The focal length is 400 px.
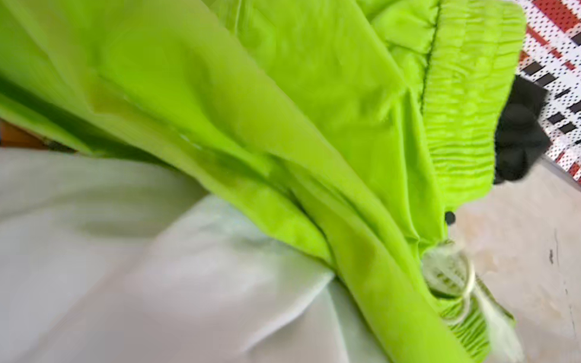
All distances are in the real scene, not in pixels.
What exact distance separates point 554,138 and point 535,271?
263 millimetres

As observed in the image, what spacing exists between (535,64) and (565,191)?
0.673 feet

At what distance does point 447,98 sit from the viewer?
0.210 m

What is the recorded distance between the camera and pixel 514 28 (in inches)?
8.50

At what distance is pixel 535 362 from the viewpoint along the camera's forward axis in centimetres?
42.6

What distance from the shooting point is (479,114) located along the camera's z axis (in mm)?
214

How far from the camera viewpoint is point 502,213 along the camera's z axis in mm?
501

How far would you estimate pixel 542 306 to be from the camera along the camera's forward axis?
469mm

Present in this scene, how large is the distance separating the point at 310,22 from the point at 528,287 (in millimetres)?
455

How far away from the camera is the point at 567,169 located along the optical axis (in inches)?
25.98

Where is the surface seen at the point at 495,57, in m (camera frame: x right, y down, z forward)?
(0.113, -0.063, 0.216)

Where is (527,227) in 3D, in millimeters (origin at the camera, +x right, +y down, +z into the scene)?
(325, 59, 518)

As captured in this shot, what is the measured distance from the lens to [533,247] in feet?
1.664
